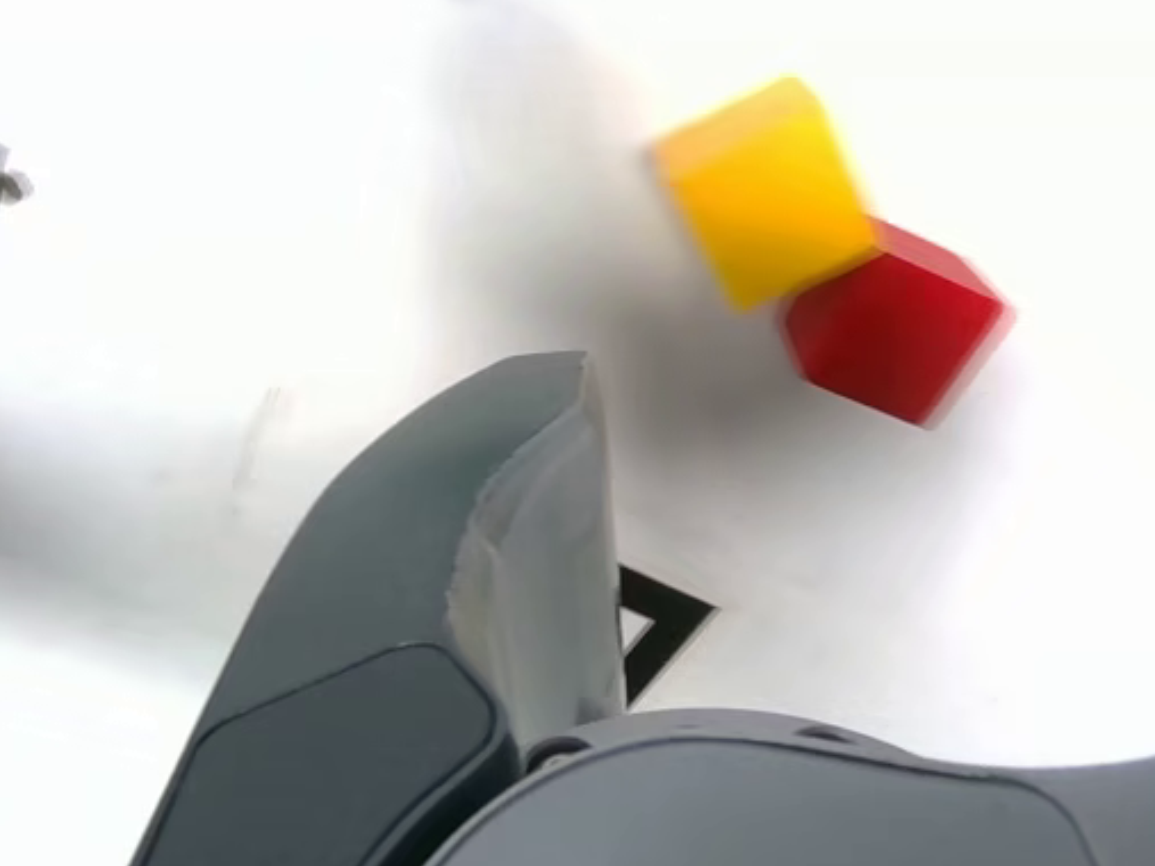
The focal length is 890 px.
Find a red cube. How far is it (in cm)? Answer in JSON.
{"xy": [898, 329], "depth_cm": 22.8}
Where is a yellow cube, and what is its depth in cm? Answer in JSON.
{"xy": [757, 174], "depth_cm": 20.8}
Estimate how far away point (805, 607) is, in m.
0.334
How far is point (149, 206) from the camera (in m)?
0.255
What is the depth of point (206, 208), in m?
0.255
